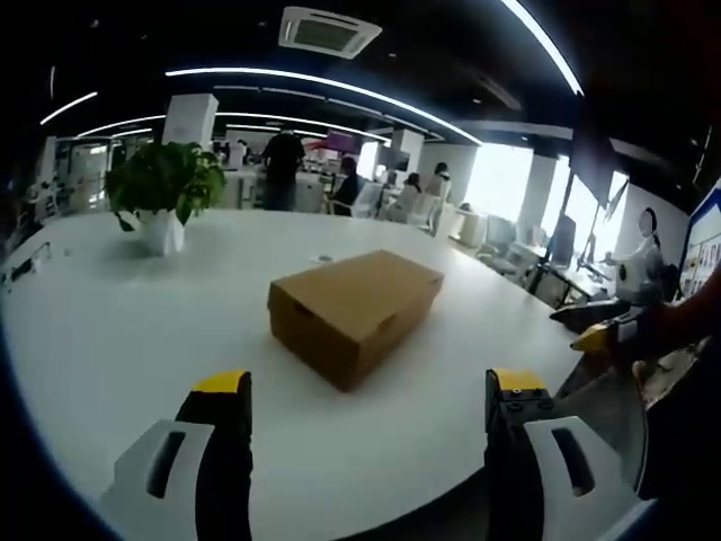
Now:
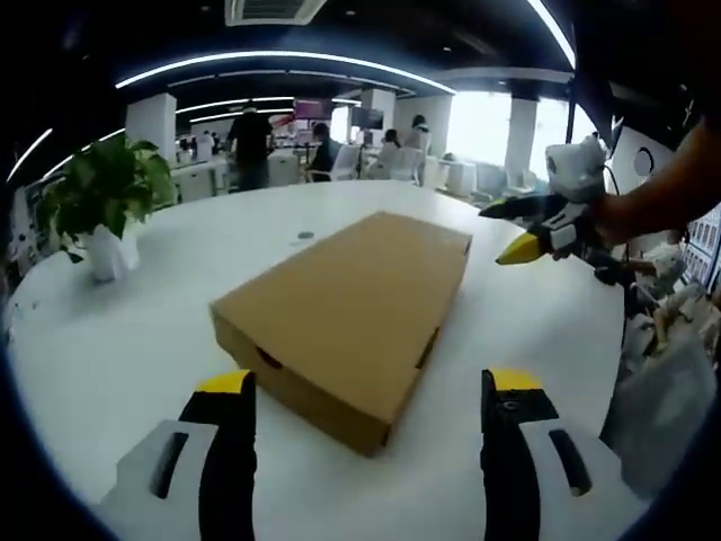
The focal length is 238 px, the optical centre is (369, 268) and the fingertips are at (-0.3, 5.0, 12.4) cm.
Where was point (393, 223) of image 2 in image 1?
[389, 259]
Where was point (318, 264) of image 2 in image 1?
[333, 277]
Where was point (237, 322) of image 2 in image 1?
[288, 290]
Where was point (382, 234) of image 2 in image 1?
[380, 265]
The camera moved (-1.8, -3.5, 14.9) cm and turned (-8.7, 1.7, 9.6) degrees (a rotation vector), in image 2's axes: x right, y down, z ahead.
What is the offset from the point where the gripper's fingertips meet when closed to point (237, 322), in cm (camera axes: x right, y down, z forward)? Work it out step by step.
Match in image 1: (288, 290)
Lens distortion: too large to triangulate
Estimated depth ~ 14.4 cm
Right of the camera ~ -9.2 cm
Down from the camera ~ 3.8 cm
Offset = (right, down, depth) - fingertips = (-9.2, 3.8, 14.4) - (-0.3, 5.0, 12.4) = (-8.9, -1.2, 2.0) cm
Between the fingers? no
